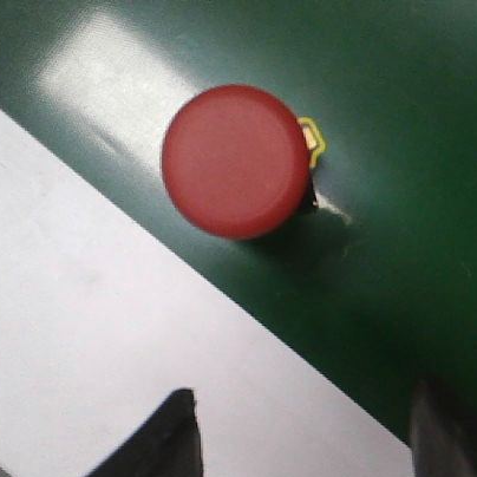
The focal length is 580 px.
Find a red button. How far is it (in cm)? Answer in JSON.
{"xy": [234, 152], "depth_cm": 15.0}
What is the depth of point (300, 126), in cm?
15.5
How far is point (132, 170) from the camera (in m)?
0.220
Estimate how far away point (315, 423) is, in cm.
29.5
